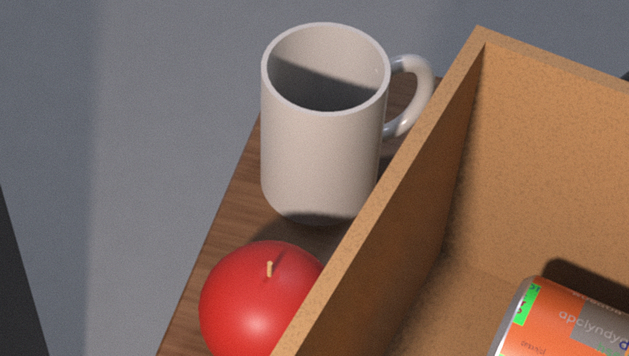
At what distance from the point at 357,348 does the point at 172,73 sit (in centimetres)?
140.6

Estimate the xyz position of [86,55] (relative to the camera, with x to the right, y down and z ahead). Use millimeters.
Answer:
(-379, -204, 1905)

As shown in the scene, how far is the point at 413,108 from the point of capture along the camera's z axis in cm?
66.6

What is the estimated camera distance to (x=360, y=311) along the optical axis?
49.8cm

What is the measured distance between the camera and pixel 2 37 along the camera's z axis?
75.72 inches

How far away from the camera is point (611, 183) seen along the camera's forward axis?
1.781 feet

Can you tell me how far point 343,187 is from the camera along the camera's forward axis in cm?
63.4

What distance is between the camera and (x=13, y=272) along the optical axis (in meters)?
1.085

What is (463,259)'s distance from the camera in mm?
642

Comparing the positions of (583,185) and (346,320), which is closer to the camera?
(346,320)

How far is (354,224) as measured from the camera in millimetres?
450

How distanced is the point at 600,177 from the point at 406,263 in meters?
0.101

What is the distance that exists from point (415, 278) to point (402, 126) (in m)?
0.106

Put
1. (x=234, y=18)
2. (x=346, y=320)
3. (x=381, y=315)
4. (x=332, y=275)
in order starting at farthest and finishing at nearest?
1. (x=234, y=18)
2. (x=381, y=315)
3. (x=346, y=320)
4. (x=332, y=275)

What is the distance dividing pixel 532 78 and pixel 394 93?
0.695 feet

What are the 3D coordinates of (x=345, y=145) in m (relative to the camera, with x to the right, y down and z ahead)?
(0.016, -0.017, 0.605)

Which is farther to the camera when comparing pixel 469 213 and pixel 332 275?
pixel 469 213

